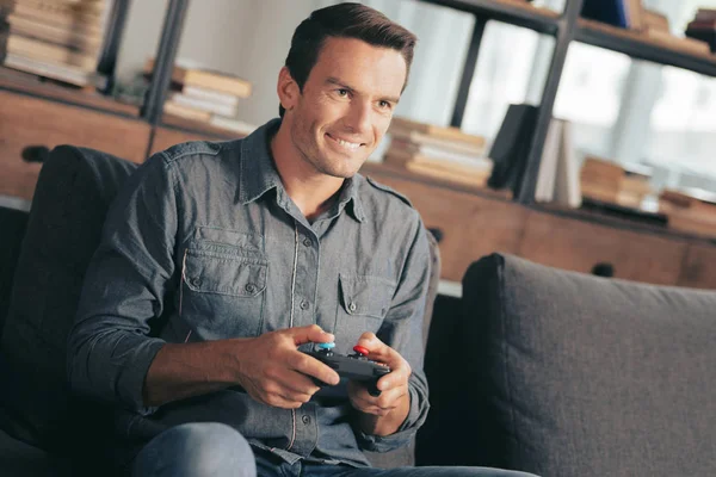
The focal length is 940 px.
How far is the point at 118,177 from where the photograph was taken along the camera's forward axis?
4.69 feet

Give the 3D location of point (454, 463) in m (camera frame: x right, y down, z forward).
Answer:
(0.16, 0.39, 1.61)

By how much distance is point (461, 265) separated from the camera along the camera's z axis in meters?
2.64

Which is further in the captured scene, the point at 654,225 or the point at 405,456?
the point at 654,225

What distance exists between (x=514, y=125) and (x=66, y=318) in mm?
1643

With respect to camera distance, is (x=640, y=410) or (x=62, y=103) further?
(x=62, y=103)

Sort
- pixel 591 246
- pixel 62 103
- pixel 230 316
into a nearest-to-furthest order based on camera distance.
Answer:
pixel 230 316 < pixel 62 103 < pixel 591 246

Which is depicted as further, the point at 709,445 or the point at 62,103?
the point at 62,103

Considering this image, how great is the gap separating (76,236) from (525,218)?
5.20 ft

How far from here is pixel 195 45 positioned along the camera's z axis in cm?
331

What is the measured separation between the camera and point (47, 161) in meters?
1.44

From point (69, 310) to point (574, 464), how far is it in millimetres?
797

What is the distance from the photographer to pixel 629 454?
148 centimetres

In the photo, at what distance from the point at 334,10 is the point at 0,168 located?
1.15m

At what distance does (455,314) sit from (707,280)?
1.47 meters

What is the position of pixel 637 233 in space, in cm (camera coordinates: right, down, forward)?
(83, -2, 279)

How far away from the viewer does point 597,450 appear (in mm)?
1468

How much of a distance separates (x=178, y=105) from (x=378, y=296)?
3.83 feet

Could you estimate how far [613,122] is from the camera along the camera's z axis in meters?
3.60

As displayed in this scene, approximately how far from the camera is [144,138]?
2334 millimetres

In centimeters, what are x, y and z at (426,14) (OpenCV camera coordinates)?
(26, -84, 353)

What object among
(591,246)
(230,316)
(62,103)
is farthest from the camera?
(591,246)

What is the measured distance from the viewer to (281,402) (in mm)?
1150
